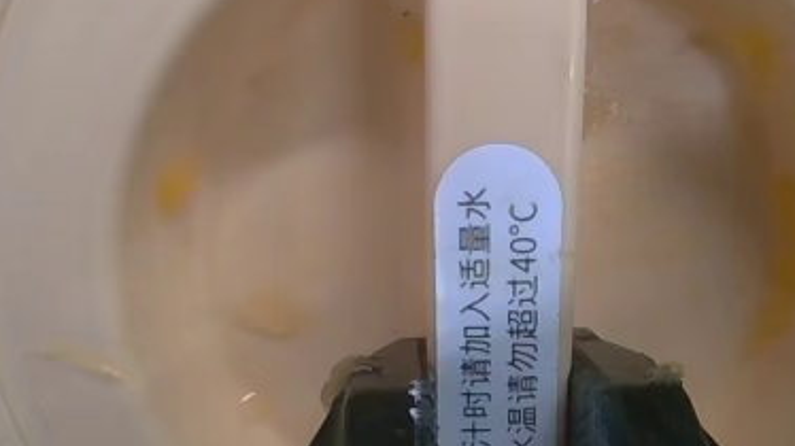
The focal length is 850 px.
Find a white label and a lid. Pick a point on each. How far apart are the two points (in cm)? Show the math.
White label: at (502, 317), depth: about 8.7 cm
Lid: at (154, 62), depth: about 9.2 cm
Offset in the image plane: about 4.7 cm
Depth offset = 9.2 - 8.7 = 0.5 cm
Total distance = sqrt(offset in the image plane^2 + depth offset^2) = sqrt(4.7^2 + 0.5^2) = 4.7 cm
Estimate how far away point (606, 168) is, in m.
0.115
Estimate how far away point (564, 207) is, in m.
0.085
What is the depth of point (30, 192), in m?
0.096
